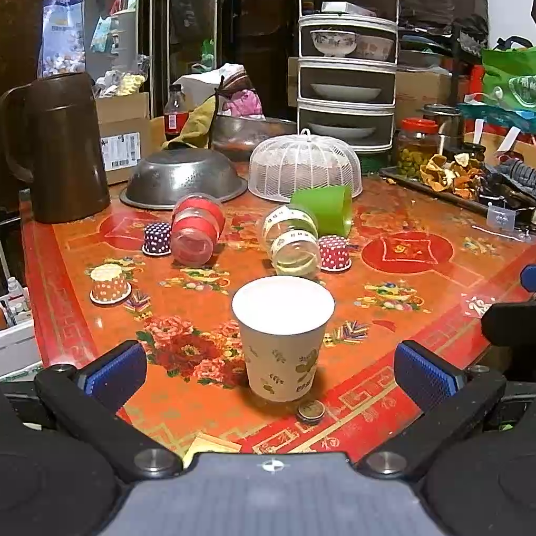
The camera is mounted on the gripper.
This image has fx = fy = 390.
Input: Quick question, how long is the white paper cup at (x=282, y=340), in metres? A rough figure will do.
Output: I make the white paper cup at (x=282, y=340) about 0.10 metres.
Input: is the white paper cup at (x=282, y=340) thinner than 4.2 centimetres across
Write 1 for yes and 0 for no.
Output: 0
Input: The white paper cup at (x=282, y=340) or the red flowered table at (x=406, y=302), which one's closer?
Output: The white paper cup is nearer the lens.
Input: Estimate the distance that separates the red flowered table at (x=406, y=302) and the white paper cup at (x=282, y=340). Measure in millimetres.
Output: About 227 millimetres.
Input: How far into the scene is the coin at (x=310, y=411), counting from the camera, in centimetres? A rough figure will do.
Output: The camera is 28 centimetres from the coin at (x=310, y=411).
